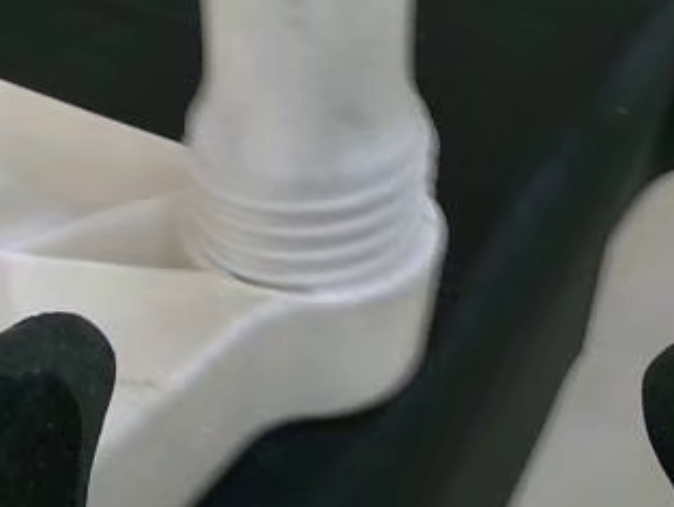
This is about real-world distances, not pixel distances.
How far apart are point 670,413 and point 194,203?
10.8cm

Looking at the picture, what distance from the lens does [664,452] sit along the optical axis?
0.10 meters

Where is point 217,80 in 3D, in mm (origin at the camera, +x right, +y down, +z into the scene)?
(-22, -33, 164)

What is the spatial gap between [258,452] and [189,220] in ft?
0.17

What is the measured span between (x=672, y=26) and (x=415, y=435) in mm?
262

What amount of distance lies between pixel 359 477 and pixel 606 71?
0.727 feet

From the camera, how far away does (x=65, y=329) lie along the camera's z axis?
0.305 feet

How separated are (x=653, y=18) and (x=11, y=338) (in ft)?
1.17

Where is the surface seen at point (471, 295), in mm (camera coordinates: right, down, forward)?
(36, 11, 234)

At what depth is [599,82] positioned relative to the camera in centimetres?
33.4

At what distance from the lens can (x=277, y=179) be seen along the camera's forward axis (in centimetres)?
16.5

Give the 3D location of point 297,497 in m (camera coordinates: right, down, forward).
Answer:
(-0.008, 0.049, 0.175)

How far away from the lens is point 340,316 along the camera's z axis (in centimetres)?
17.8

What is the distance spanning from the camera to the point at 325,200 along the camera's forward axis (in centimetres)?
16.7

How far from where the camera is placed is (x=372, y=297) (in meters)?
0.18

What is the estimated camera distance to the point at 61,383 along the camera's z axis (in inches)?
3.27

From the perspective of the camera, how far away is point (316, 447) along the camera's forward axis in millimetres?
185
